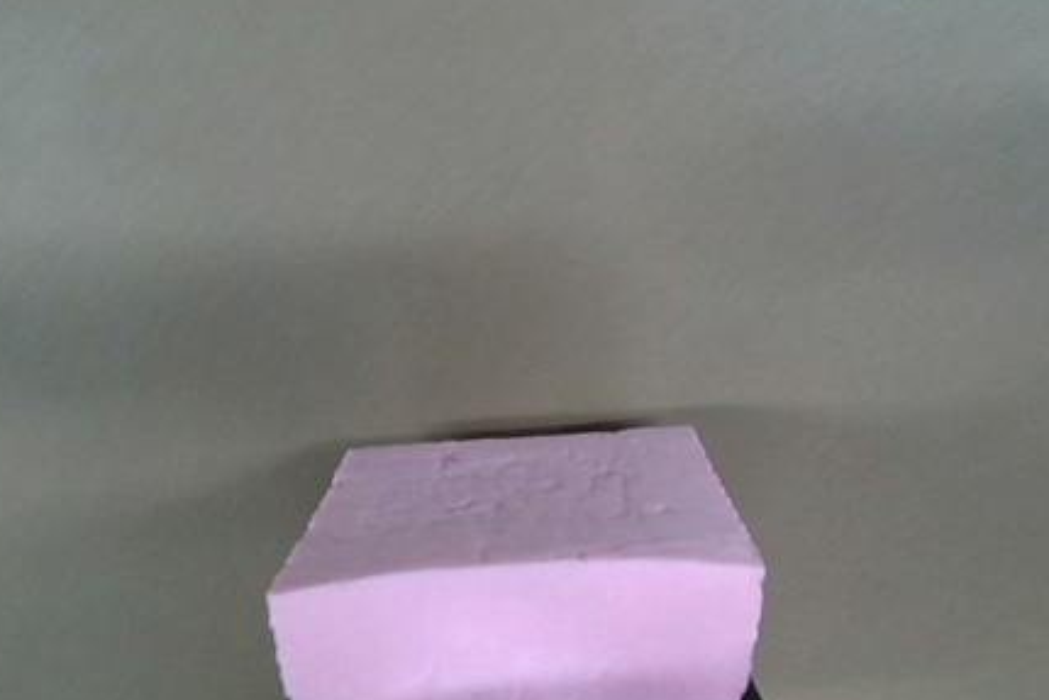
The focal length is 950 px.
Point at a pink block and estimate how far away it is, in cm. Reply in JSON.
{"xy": [515, 620], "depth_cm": 11.7}
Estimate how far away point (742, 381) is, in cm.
19.2
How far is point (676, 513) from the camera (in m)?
0.132
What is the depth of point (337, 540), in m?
0.127
